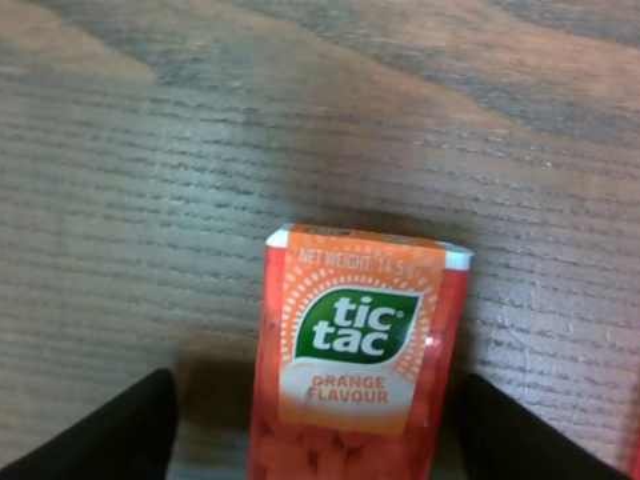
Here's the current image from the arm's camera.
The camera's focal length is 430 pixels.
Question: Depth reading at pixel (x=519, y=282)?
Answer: 9.3 cm

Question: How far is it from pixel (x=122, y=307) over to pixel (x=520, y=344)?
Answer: 8.8 cm

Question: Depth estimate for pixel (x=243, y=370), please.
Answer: 9.7 cm

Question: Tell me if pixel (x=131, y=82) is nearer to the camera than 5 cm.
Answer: no

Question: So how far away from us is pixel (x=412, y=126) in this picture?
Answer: 8.9 cm

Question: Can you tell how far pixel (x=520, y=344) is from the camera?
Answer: 9.5 cm

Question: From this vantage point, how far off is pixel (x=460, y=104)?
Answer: 8.9 cm

